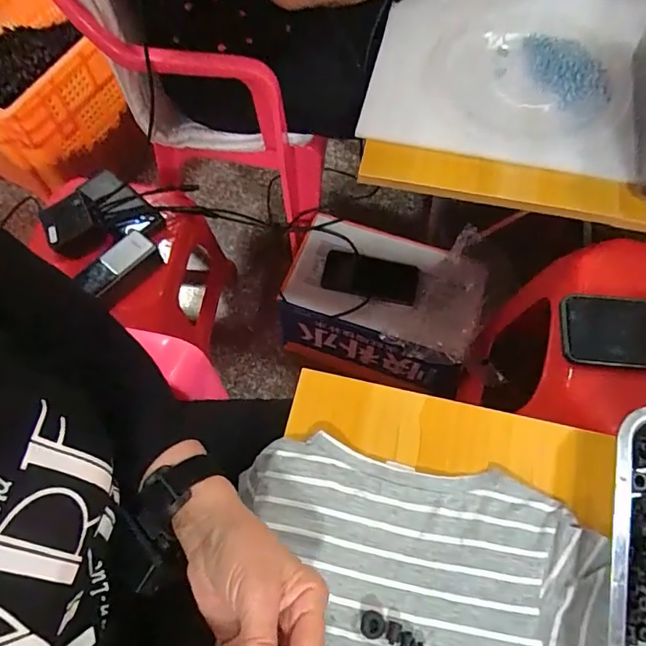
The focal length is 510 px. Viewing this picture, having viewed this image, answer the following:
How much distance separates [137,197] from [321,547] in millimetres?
674

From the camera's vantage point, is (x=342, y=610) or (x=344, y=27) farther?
(x=344, y=27)

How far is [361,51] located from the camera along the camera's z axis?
0.76 meters

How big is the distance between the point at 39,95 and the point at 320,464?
37.06 inches

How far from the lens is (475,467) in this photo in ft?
1.36

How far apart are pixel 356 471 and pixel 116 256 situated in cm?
54.9

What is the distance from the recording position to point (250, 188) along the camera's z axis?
124.7 centimetres

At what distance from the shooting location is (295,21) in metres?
0.73

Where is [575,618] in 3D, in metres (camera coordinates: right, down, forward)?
(0.181, 0.211, 0.358)

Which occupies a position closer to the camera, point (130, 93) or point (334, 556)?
point (334, 556)

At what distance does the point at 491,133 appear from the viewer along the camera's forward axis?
2.032 feet

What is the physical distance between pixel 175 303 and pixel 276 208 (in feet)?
1.49

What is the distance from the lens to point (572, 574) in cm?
36.9

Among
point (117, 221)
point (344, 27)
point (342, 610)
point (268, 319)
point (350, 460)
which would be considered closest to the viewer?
point (342, 610)

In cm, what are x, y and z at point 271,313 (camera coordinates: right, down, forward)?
(-10.9, -2.0, 105.6)

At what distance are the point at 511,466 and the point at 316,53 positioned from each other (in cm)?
64.6

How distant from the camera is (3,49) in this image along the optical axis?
1.20m

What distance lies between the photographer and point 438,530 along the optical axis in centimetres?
38.8

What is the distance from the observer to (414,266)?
0.91 meters

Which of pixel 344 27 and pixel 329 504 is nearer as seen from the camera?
pixel 329 504

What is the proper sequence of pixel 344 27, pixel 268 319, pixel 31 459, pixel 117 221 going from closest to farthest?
pixel 31 459, pixel 344 27, pixel 117 221, pixel 268 319

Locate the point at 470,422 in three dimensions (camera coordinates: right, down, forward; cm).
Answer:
(12.5, 8.5, 42.5)

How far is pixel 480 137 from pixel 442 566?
489mm
